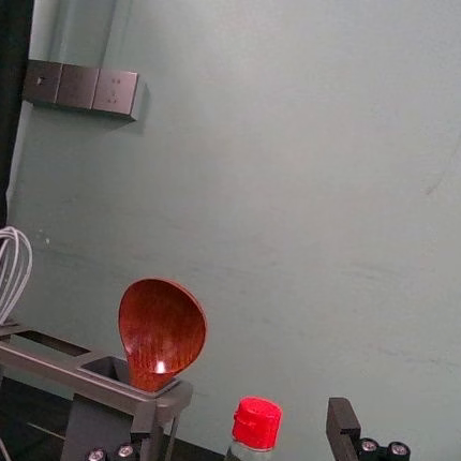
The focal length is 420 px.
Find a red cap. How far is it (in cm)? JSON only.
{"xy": [258, 415], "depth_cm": 25.9}
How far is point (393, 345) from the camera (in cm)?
78.2
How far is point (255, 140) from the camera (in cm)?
83.7
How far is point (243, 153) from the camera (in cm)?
84.3
